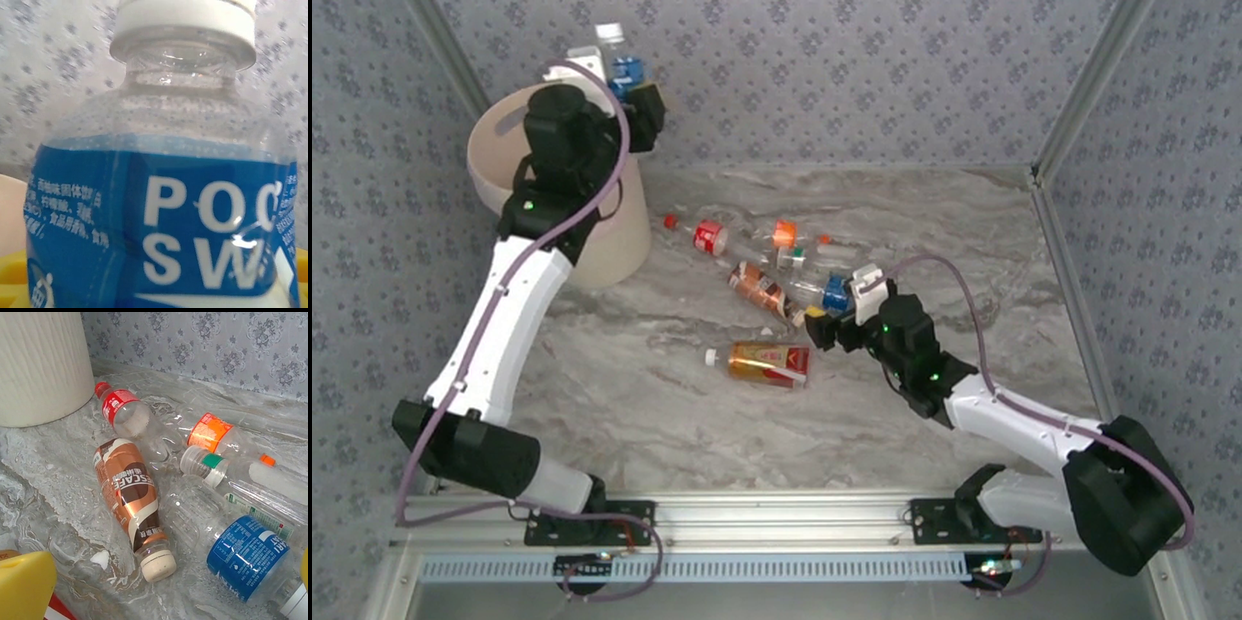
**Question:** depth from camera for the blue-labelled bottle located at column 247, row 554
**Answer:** 7.8 inches.

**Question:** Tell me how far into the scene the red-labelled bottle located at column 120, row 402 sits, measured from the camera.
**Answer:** 14.7 inches.

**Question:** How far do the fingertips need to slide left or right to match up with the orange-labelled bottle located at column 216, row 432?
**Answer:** 2.1 inches to the right.

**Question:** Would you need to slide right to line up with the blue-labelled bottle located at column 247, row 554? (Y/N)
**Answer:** Y.

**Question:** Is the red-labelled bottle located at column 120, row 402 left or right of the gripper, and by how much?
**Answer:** 3.2 inches to the left.

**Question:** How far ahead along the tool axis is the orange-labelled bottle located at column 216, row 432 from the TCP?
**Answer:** 9.6 inches.

